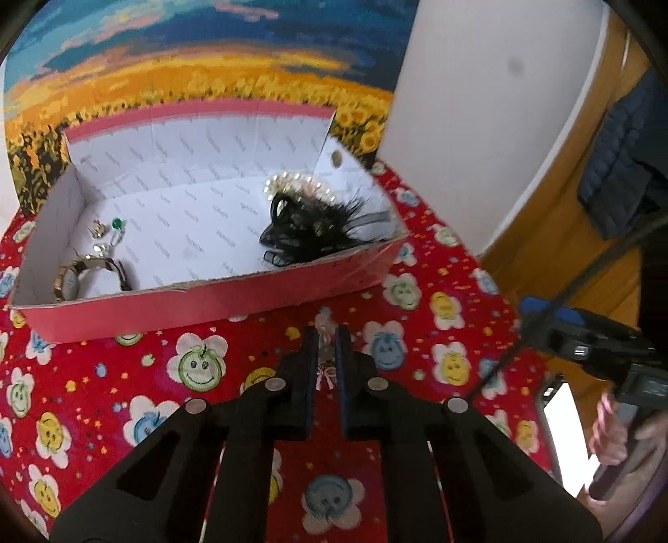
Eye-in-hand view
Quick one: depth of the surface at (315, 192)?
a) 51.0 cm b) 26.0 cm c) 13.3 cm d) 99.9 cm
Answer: b) 26.0 cm
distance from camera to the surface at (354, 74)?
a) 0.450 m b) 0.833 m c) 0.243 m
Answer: c) 0.243 m
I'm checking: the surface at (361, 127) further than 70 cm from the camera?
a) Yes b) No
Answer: b) No
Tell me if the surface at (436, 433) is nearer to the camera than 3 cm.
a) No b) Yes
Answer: a) No
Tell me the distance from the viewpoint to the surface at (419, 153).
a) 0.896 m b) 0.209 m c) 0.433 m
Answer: c) 0.433 m
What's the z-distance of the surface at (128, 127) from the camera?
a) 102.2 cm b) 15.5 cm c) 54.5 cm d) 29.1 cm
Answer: b) 15.5 cm
